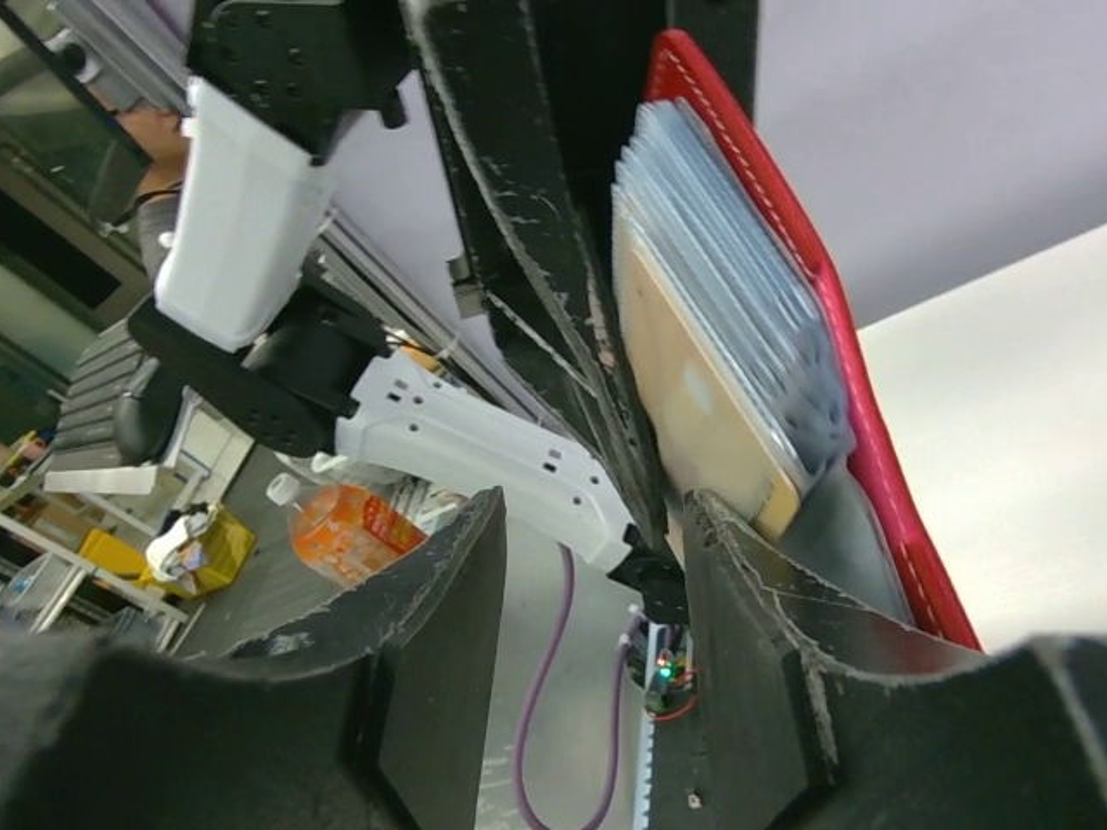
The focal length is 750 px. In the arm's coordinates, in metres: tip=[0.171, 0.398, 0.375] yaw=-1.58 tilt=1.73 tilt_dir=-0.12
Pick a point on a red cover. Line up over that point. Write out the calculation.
Red cover: pixel (684, 78)
Going straight down, the gripper lands: below the image
Error right in the image: about 0.054 m
Error up in the image: about 0.035 m
Image right, in the arm's axes = (cos(yaw), sin(yaw)) = (cos(-1.58), sin(-1.58)) = (-0.009, -1.000)
Image up, in the arm's axes = (-sin(yaw), cos(yaw)) = (1.000, -0.009)
Move = error right * image right + error up * image up = 0.054 * (-0.009, -1.000) + 0.035 * (1.000, -0.009) = (0.035, -0.054) m
Goal = tip + move = (0.171, 0.398) + (0.035, -0.054) = (0.206, 0.344) m
Length of the move = sqrt(0.035^2 + (-0.054)^2) = 0.064 m
Lined up before the move (within 0.02 m)? 0.064 >= 0.02, so no
